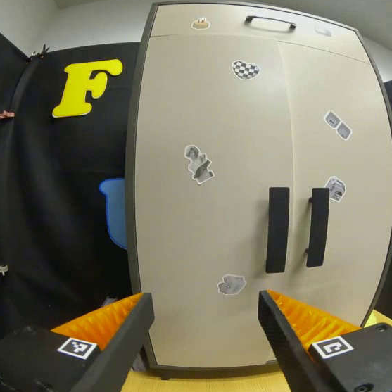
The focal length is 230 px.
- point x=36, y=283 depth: 0.72 m
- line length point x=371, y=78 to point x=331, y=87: 0.15 m
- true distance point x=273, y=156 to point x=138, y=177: 0.23 m
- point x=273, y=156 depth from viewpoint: 0.36 m
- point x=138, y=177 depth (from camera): 0.38 m
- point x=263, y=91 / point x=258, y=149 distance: 0.13 m
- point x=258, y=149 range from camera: 0.36 m
